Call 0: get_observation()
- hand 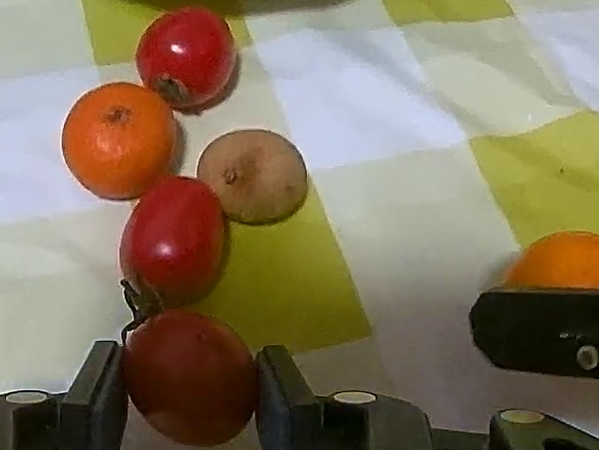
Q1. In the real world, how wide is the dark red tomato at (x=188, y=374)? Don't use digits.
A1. twenty-five millimetres

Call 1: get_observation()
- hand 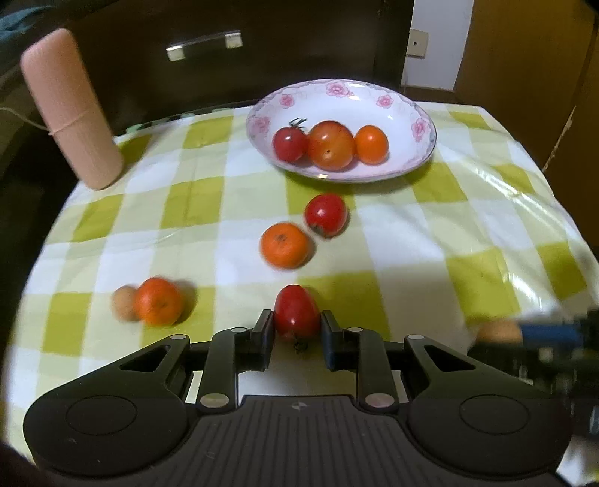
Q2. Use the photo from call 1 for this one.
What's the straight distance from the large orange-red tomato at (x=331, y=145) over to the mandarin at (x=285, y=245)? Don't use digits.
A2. ninety-nine millimetres

